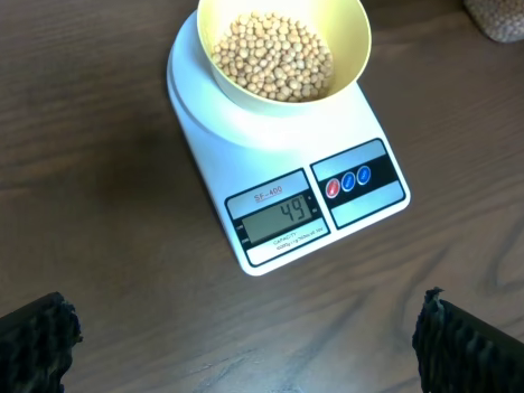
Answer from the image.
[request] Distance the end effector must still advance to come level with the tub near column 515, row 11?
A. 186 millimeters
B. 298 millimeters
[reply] B
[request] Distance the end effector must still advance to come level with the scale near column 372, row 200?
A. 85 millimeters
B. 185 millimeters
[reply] B
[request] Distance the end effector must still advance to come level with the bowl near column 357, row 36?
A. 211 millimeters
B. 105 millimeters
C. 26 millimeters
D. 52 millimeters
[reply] A
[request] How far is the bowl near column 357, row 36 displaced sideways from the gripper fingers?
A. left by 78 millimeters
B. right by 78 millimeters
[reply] B
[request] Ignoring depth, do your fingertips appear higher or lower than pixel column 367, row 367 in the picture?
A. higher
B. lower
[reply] A
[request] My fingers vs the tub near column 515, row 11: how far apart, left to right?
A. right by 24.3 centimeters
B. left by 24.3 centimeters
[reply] A
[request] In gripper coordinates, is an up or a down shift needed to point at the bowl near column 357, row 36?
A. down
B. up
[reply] B
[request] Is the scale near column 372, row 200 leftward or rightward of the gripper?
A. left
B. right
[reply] B
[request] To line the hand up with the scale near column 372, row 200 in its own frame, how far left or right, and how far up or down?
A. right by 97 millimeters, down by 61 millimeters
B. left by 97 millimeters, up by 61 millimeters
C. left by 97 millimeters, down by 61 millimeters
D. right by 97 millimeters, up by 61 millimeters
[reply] A
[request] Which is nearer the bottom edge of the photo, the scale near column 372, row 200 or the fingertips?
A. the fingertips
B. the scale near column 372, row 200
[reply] A
